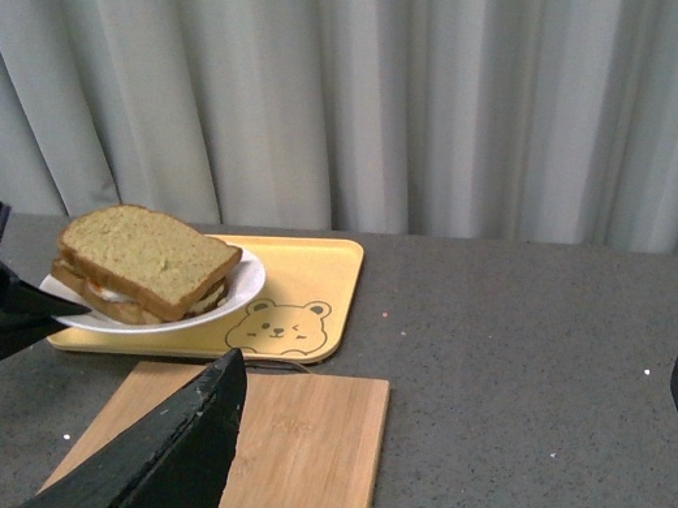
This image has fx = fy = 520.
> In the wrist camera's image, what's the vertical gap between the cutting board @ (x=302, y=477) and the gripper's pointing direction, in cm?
Down by 26.2 cm
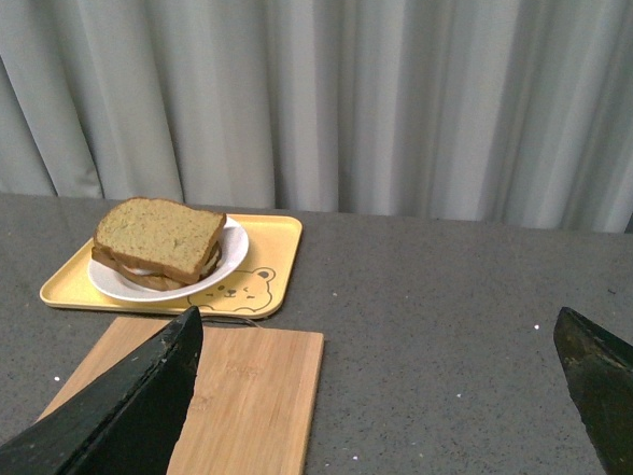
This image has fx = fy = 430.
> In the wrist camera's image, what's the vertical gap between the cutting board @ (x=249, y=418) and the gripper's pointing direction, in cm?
Down by 26.1 cm
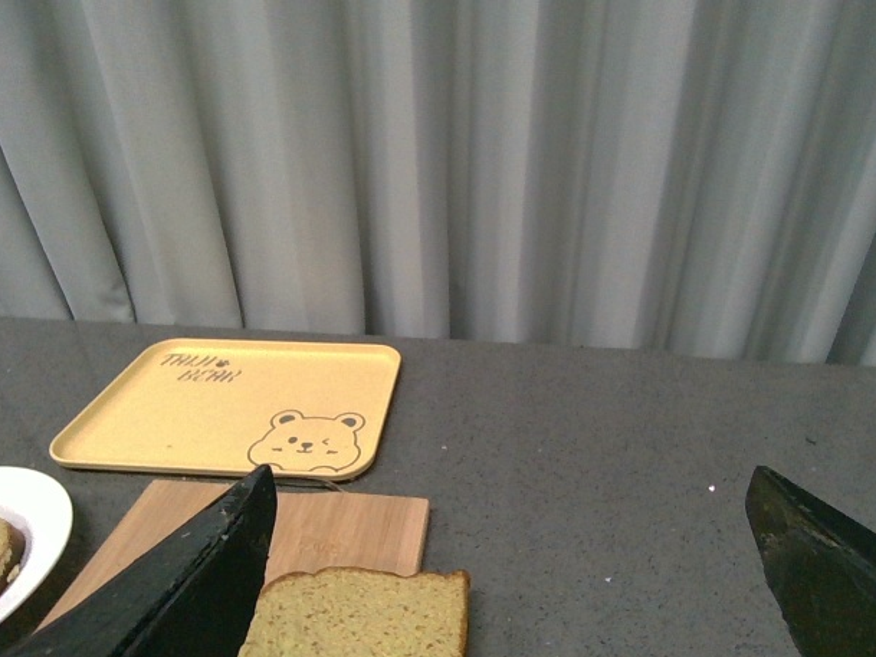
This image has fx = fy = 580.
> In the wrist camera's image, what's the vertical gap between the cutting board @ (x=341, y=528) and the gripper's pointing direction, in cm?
Down by 27.1 cm
